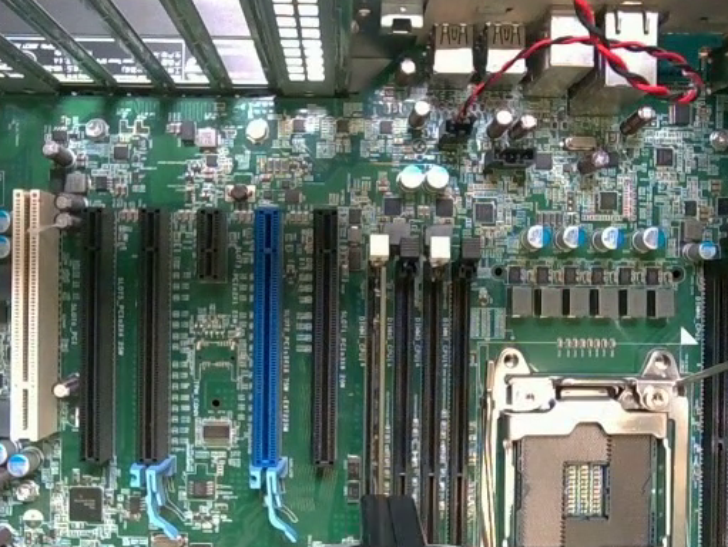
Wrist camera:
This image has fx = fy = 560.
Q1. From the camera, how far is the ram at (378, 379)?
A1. 204 millimeters

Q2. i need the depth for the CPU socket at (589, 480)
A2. 204 millimeters

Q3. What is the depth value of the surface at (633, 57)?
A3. 184 millimeters

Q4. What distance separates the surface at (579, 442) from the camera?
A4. 205 millimeters

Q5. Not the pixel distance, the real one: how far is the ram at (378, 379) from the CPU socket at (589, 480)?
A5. 86 millimeters

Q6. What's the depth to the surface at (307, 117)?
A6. 209 millimeters

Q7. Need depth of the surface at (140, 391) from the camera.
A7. 195 millimeters

